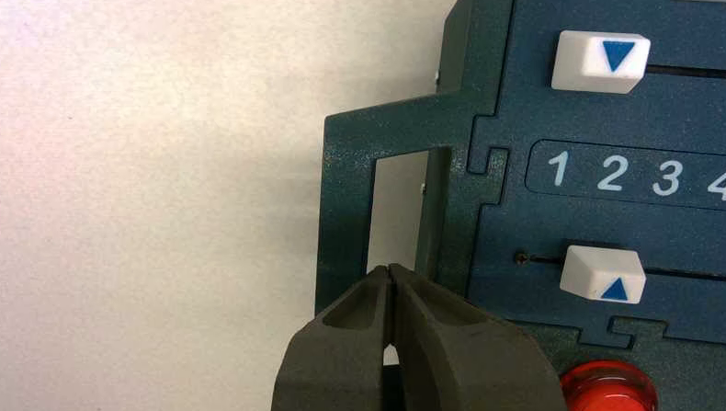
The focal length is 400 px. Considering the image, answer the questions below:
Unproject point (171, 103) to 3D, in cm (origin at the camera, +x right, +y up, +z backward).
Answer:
(-9.3, 4.9, -19.2)

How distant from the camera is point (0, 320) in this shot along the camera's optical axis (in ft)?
0.78

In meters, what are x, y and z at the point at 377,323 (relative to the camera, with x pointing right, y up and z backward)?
(0.003, -0.027, -0.090)

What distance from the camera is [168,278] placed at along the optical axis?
0.719 feet

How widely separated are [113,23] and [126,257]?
12.0cm

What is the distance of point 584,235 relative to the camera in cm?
11.7

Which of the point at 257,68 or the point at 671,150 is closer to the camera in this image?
the point at 671,150

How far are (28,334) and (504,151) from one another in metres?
0.29

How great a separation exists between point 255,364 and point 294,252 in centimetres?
7.7

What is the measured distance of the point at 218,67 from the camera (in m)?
0.18

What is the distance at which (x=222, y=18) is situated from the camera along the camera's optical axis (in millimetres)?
179

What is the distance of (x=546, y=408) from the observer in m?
0.07

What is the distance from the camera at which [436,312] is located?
95 mm

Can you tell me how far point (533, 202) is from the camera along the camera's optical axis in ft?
0.38

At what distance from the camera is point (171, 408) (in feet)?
0.81

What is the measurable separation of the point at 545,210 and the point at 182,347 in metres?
0.21

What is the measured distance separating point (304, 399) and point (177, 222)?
0.549ft

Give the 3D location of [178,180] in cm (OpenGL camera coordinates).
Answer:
(-9.4, 1.3, -20.2)

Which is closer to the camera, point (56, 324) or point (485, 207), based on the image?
point (485, 207)

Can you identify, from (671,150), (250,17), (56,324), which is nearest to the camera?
(671,150)

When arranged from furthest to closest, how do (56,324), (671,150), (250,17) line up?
(56,324)
(250,17)
(671,150)

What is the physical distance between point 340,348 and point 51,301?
238 mm

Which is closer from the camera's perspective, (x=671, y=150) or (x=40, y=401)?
(x=671, y=150)
